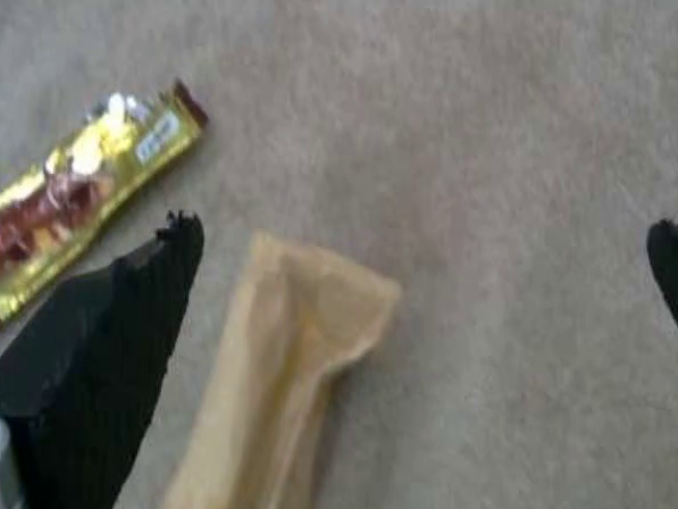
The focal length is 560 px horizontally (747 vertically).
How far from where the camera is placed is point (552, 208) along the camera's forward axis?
1.111 feet

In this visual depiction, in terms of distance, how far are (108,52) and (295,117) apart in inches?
6.14

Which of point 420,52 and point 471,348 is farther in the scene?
point 420,52

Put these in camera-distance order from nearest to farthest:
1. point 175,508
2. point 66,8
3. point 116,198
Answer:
point 175,508 → point 116,198 → point 66,8

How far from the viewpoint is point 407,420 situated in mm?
296

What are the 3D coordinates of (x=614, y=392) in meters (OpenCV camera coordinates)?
(0.150, 0.056, 0.289)

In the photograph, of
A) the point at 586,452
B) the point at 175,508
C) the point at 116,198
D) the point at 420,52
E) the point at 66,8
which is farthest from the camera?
the point at 66,8

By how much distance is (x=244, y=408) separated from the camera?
0.237m

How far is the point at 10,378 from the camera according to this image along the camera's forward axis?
0.257 ft

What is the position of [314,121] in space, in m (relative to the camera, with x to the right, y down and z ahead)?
(-0.016, -0.069, 0.384)

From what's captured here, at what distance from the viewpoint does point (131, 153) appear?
368 millimetres

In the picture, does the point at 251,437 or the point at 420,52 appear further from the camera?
the point at 420,52

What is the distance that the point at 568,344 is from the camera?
30.2 centimetres

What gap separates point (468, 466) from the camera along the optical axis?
283 millimetres

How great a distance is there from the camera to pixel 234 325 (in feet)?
0.807

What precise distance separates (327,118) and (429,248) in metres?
0.104

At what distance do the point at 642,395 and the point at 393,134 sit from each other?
0.634 feet

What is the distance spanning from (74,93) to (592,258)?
367 mm

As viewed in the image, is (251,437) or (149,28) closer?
(251,437)

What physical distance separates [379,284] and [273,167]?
0.130 metres

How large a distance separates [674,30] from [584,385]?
0.232 m

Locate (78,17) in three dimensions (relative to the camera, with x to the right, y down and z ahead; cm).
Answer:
(-20.3, -14.0, 44.9)

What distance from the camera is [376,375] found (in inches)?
12.12
